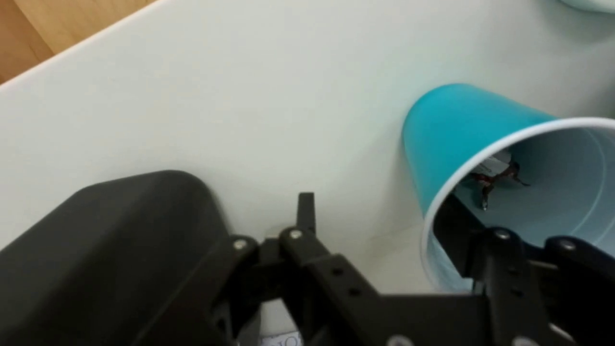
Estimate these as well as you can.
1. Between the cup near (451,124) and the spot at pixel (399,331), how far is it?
116 mm
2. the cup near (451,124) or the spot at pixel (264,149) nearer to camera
The cup near (451,124)
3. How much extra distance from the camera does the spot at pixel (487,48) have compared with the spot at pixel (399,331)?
150 mm
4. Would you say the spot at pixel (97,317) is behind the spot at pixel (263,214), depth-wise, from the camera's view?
Nope
